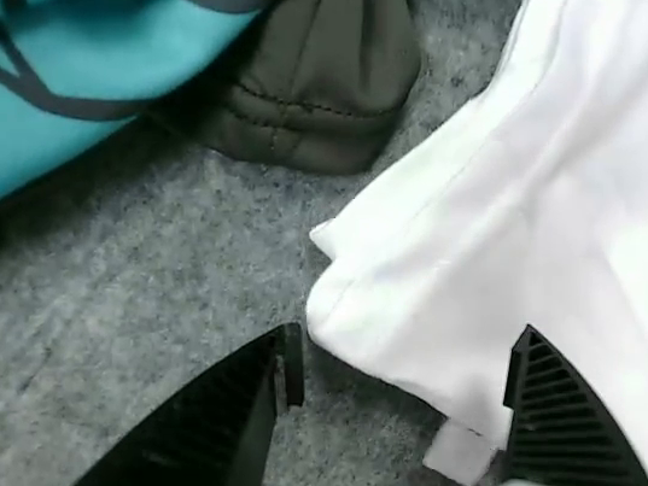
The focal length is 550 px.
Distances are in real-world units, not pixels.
A straight line from the point at (123, 221) to the point at (421, 98) would be 89 millimeters long.
Along the camera's viewing axis, the point at (123, 221) is 145 millimeters out.
By my estimate, the point at (298, 268) is 153 millimeters from the camera.
Along the camera's viewing axis, the point at (398, 402) is 158 millimeters out.
The distance from the camera to the point at (389, 480) comes out to 158 millimeters.
